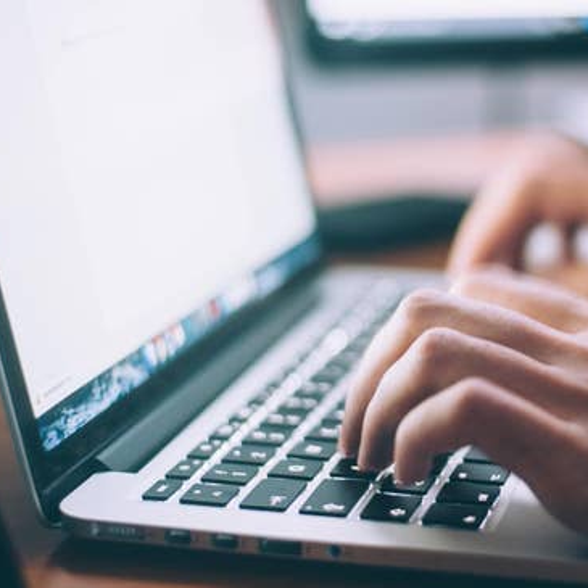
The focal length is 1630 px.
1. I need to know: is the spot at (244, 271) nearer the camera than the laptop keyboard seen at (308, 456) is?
Nope.
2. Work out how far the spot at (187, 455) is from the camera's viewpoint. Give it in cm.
Around 54.7 cm.
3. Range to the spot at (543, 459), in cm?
Around 48.7 cm.
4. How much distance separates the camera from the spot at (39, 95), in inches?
Around 21.2 in.
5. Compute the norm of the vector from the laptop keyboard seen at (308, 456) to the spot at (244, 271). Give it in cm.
Around 14.4 cm.
